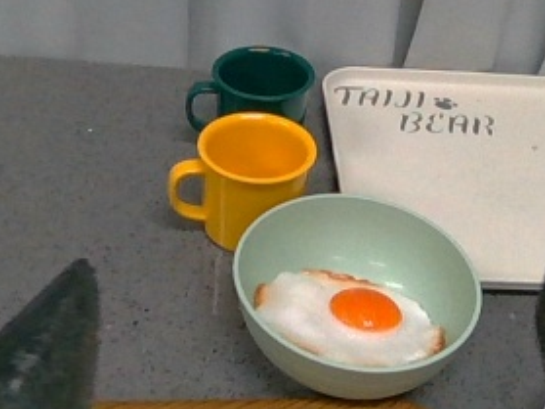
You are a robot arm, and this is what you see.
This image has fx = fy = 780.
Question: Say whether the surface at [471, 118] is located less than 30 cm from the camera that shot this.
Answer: No.

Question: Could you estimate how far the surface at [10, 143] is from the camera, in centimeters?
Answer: Approx. 60.6 cm.

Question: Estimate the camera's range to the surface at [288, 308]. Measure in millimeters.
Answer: Approx. 451 mm.

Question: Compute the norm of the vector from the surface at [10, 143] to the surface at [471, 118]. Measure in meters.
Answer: Approx. 0.391 m.

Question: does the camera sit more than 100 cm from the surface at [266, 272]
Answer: No.

